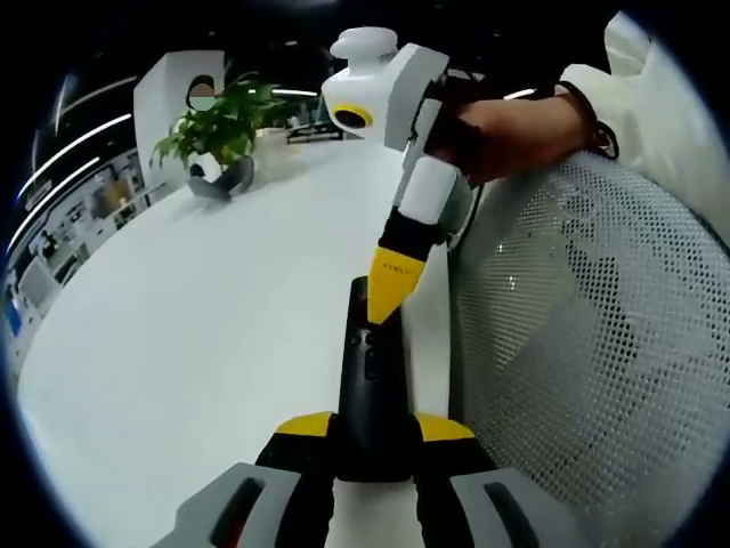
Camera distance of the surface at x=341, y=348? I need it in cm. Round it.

I'd say 16 cm.

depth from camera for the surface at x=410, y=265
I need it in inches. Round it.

It's 5 in away.

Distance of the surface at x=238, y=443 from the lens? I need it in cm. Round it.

Somewhere near 11 cm.

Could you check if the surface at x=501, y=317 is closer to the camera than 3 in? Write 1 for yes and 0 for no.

0

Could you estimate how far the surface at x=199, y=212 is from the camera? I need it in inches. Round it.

16 in or so.

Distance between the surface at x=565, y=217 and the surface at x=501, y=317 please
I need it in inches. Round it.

~3 in

